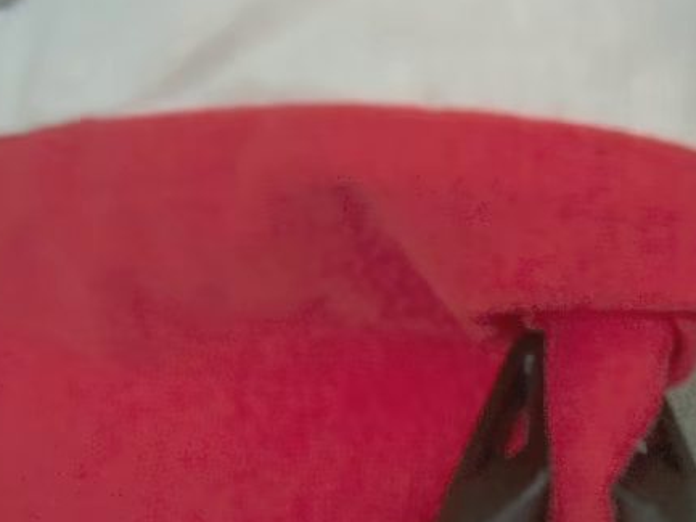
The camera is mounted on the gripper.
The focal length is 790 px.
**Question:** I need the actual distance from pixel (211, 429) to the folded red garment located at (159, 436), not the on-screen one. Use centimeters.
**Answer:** That's roughly 0.9 cm.

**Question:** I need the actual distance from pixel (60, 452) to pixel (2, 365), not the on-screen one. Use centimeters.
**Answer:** That's roughly 2.0 cm.

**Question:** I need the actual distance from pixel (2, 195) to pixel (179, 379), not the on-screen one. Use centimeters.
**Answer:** That's roughly 4.6 cm.

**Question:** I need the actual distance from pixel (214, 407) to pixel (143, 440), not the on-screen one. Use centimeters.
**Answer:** That's roughly 1.4 cm.

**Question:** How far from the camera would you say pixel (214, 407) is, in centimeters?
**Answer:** Its depth is about 13.8 cm.

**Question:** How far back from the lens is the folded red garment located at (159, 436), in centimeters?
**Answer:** The camera is 14.1 cm from the folded red garment located at (159, 436).

